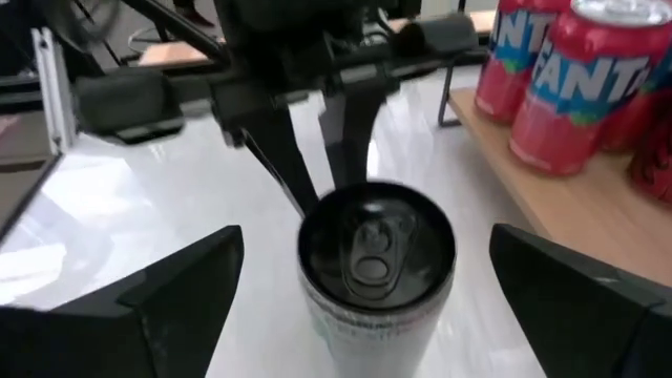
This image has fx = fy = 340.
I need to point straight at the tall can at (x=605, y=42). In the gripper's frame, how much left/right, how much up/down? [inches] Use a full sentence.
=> Aligning the claw with the tall can at (x=605, y=42) in the tool frame takes 5.8 in right and 2.6 in up.
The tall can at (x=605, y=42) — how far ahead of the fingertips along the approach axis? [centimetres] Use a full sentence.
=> For the fingertips to be even with the tall can at (x=605, y=42), the arm must advance 12.0 cm.
